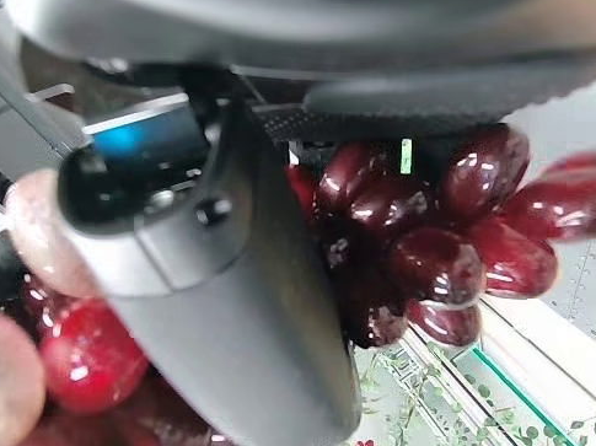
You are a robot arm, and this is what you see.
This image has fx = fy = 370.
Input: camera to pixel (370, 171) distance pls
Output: 3.9 inches
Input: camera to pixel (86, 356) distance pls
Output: 3.2 inches
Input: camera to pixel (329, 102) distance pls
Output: 2.5 inches
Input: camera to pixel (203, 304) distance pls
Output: 2.1 inches
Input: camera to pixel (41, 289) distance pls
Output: 3.6 inches
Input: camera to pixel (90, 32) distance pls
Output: 1.9 inches
